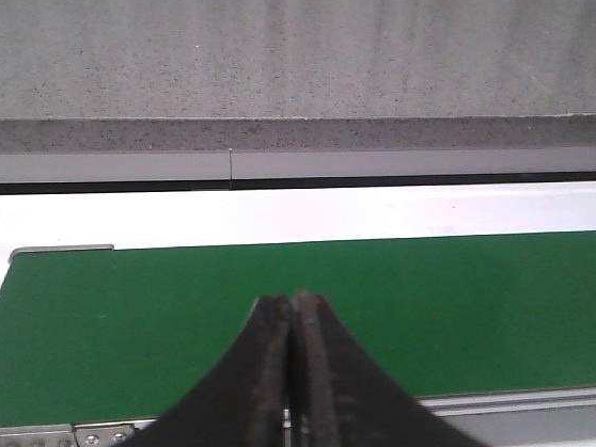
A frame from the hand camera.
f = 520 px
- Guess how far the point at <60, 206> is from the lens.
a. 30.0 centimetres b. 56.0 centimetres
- b
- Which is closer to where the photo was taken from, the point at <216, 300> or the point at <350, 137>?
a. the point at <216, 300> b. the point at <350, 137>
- a
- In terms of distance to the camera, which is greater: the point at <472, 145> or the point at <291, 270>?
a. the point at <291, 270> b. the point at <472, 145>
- b
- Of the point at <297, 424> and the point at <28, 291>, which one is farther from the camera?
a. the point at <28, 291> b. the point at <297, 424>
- a
